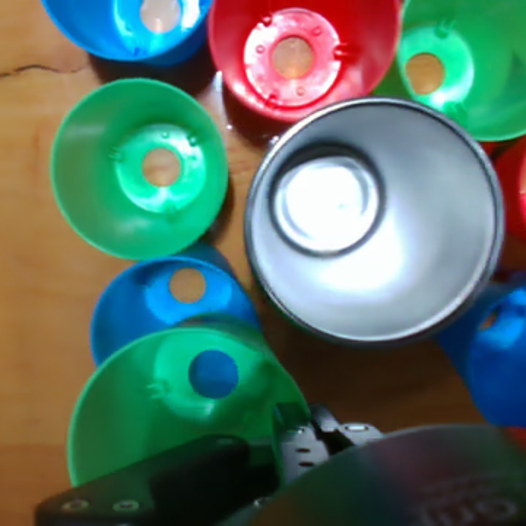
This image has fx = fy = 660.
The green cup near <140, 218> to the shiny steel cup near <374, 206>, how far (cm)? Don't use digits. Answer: thirteen centimetres
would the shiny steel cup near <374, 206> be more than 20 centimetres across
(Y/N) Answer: N
